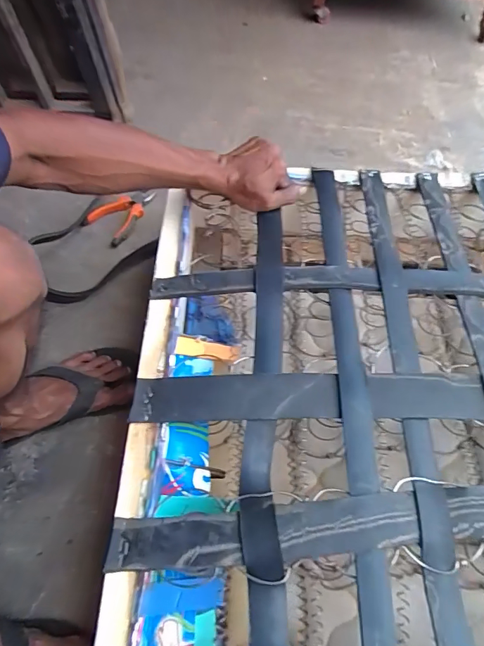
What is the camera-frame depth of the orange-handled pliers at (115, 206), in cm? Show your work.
Opposite edges: (154, 191), (112, 247)
Real size parallel to the image plane: about 14.3 cm
Size in pixels = sqrt((154 - 112)^2 + (247 - 191)^2) = 70 px
Focal length: about 420 px
Distance from the camera = focal length * real size / size in pixels = 420 * 14.3 / 70 = 85.8 cm
